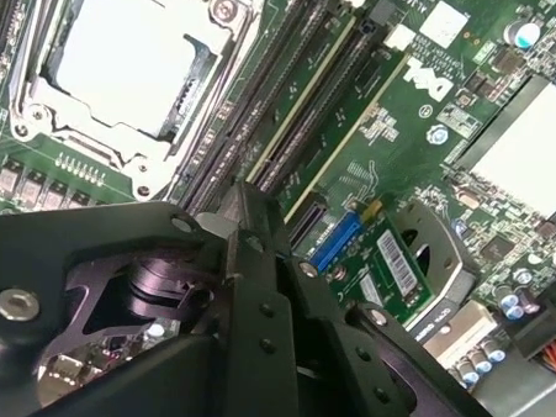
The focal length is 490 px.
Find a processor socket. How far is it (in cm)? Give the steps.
Position in the image: (136, 42)
Endpoints: (23, 32), (224, 91)
Apparent span = √((224 − 23)² + (91 − 32)²) = 209 px
Physical span ≈ 7.8 cm
Depth = focal length × physical span ÷ apparent span = 490 × 7.8 ÷ 209 = 18.3 cm
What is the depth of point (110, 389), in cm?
7.1
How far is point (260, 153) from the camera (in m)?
0.202
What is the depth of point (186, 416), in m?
0.072
